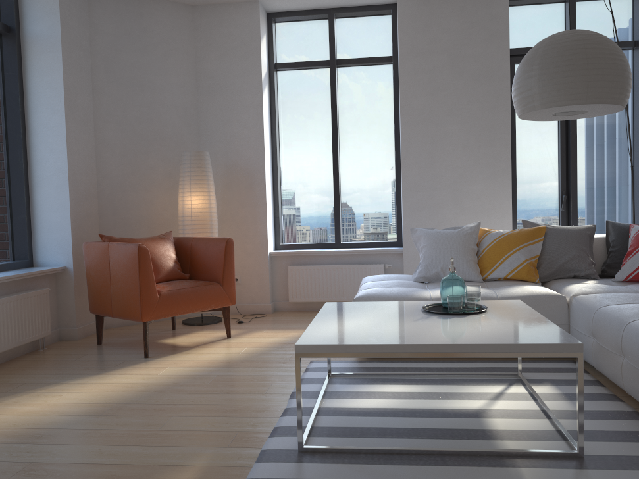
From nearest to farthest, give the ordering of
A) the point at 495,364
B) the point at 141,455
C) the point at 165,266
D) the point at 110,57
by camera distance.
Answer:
the point at 141,455, the point at 495,364, the point at 165,266, the point at 110,57

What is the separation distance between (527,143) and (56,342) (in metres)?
4.64

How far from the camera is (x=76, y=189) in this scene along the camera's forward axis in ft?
15.7

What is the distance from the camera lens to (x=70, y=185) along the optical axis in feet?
15.4

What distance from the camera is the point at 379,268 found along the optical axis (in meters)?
5.58

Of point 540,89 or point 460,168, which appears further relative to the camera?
point 460,168

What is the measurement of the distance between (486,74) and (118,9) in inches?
132

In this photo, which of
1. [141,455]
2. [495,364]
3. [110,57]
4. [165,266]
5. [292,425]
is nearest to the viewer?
[141,455]

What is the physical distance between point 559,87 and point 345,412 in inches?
75.6

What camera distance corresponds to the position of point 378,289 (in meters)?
3.91

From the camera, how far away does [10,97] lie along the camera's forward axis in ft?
15.2

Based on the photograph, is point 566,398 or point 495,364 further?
point 495,364

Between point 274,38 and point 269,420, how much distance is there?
4341 millimetres

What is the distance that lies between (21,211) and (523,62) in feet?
12.7

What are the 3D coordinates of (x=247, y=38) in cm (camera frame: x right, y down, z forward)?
(-69, -192, 560)

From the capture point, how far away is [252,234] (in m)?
5.68

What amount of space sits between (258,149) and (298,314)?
5.36 ft

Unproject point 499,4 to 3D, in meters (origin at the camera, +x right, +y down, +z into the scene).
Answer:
(1.63, -2.13, 5.29)

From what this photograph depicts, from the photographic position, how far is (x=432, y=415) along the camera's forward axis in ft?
8.80

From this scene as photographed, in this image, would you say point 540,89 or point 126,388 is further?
point 126,388

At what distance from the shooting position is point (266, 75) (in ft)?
19.1

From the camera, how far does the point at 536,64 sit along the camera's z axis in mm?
3011

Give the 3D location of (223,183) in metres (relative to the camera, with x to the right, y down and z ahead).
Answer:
(-0.94, -0.54, 5.69)
